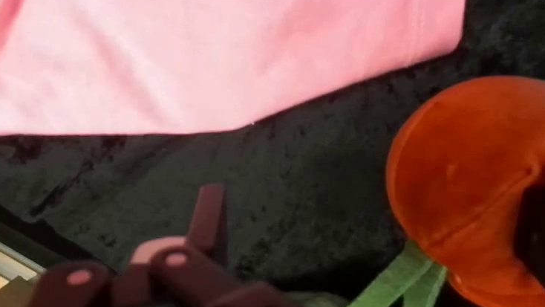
Prompt: Distance of pixel (x=514, y=154) from the lens?
Response: 15.2 cm

Prompt: Which has the lower depth value, pixel (x=533, y=143) or pixel (x=407, y=75)?
Response: pixel (x=533, y=143)

Prompt: If I'm looking through this camera, how far away is pixel (x=238, y=103)?
Response: 20.2 cm

Prompt: Say the depth of pixel (x=356, y=30).
Response: 18.6 cm

Prompt: What's the 3D distance pixel (x=514, y=154) to pixel (x=533, y=143)?
Response: 0.6 cm

Prompt: Pixel (x=201, y=33) and pixel (x=302, y=144): which of them is farther from the lens?
Response: pixel (x=302, y=144)

